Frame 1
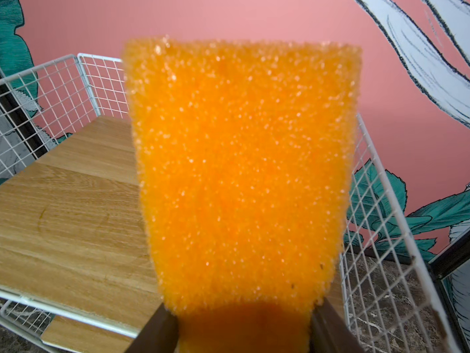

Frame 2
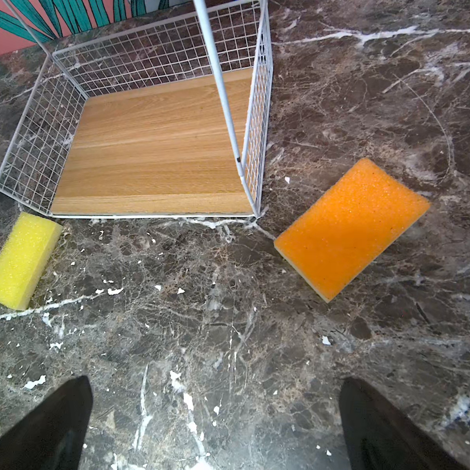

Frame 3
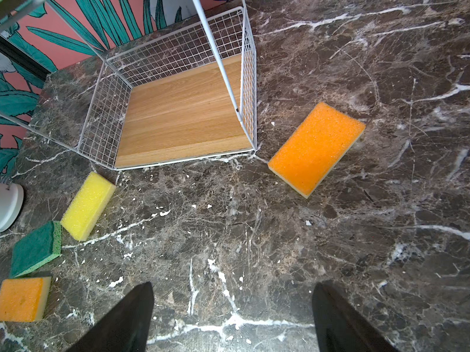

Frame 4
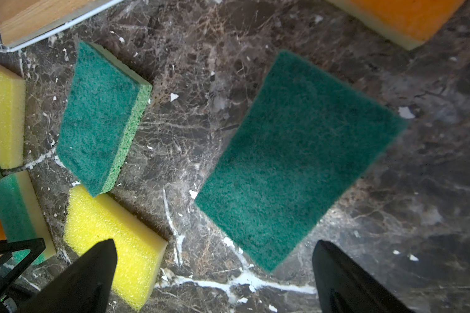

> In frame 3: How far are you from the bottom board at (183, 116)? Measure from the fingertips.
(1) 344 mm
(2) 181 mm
1
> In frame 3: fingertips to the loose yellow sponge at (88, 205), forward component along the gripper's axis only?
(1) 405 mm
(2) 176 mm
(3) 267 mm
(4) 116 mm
3
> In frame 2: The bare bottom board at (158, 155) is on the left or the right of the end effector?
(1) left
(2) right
1
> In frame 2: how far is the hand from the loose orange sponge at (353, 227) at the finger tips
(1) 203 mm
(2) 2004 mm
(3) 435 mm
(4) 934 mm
1
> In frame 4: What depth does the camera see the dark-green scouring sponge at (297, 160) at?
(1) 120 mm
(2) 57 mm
1
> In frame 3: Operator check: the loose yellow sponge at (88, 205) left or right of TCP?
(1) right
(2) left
2
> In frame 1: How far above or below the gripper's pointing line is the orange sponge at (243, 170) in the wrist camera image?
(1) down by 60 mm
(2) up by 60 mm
2
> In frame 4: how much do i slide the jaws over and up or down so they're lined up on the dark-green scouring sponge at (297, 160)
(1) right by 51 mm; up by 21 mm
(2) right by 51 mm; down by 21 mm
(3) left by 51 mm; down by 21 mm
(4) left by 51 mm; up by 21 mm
1
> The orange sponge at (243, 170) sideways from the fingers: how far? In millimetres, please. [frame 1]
right by 1 mm
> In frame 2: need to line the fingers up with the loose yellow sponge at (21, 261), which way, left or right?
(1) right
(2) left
2
